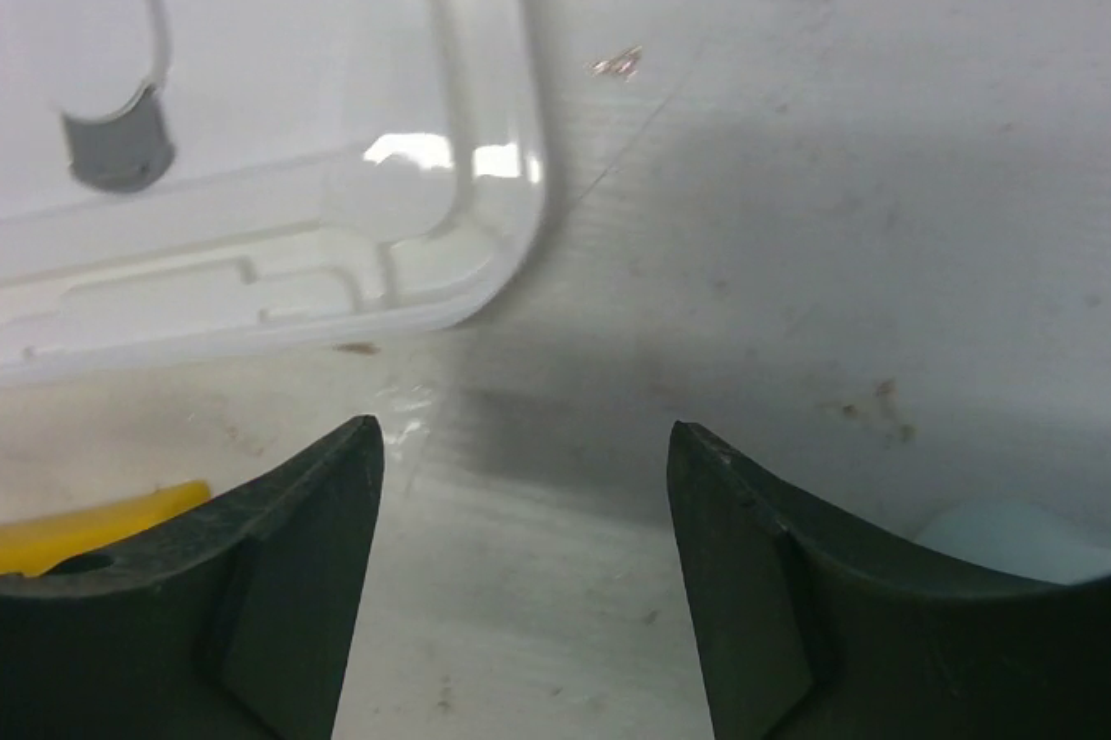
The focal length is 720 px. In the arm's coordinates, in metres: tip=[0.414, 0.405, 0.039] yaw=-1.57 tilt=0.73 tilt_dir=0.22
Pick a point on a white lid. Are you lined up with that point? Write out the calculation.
White lid: pixel (274, 94)
Spot straight below the gripper: (544, 404)
Offset right in the image ≈ -0.065 m
Offset up in the image ≈ 0.073 m
Image right, in the arm's axes = (cos(yaw), sin(yaw)) = (cos(-1.57), sin(-1.57)) = (0.001, -1.000)
Image up, in the arm's axes = (-sin(yaw), cos(yaw)) = (1.000, 0.001)
Move = offset right × image right + offset up × image up = -0.065 × (0.001, -1.000) + 0.073 × (1.000, 0.001) = (0.073, 0.065) m
Target = tip + move = (0.414, 0.405) + (0.073, 0.065) = (0.487, 0.470) m
Distance to move = √(0.073² + 0.065²) = 0.098 m
Lined up (within 0.02 m)? 0.098 ≥ 0.02, so no
